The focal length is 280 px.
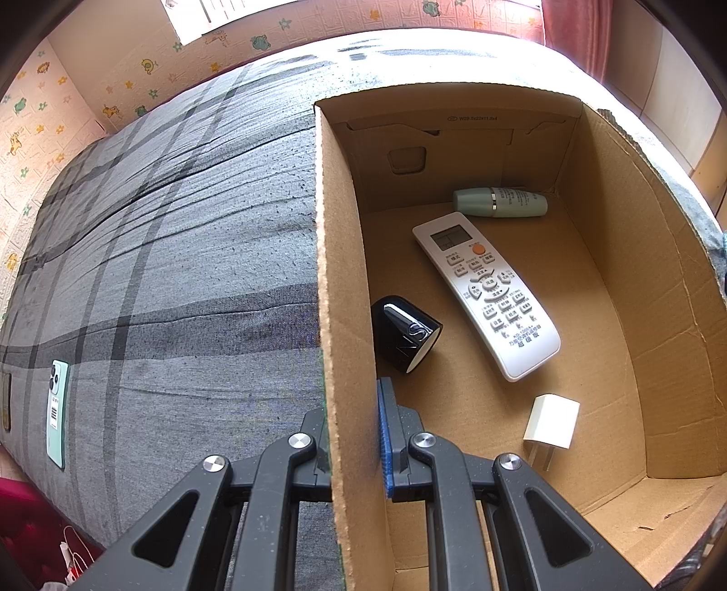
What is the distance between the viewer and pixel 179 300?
0.235 m

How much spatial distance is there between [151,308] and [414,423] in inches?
11.21

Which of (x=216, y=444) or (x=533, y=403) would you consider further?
(x=216, y=444)

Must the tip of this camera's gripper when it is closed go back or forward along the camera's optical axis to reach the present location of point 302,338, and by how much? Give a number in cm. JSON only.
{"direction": "forward", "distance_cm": 6.6}

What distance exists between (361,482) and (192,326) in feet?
0.699

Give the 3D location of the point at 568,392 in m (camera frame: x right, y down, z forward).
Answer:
(0.145, 0.054, 0.148)

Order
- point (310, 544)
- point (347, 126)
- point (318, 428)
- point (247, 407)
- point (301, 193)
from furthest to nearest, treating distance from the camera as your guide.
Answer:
1. point (301, 193)
2. point (247, 407)
3. point (347, 126)
4. point (310, 544)
5. point (318, 428)

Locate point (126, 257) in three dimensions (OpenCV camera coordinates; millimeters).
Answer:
(-325, -79, 286)

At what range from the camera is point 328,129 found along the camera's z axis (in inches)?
5.64

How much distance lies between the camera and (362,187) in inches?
8.22

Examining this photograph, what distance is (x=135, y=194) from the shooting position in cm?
35.7

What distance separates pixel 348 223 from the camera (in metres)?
0.123

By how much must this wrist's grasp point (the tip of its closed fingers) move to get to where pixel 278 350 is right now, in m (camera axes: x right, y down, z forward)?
(-0.057, -0.009, 0.065)

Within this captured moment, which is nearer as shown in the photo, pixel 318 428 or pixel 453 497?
pixel 453 497

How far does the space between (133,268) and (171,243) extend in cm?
7.0

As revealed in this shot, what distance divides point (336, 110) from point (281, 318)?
154 mm

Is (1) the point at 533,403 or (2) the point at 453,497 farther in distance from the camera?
(1) the point at 533,403

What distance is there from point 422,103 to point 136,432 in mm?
356

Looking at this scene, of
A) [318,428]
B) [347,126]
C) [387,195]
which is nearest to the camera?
[318,428]

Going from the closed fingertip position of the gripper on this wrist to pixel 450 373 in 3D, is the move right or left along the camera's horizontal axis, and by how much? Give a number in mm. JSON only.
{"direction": "right", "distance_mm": 59}

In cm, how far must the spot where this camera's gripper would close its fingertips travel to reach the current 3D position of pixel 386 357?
3.5

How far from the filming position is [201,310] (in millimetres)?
225

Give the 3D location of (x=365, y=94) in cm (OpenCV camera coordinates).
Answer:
(0.5, -14.0, 13.8)

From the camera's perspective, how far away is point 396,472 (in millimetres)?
71

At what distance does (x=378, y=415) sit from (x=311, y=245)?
0.553ft

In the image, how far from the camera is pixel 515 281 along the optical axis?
16.5 centimetres

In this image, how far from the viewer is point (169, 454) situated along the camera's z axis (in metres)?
0.171
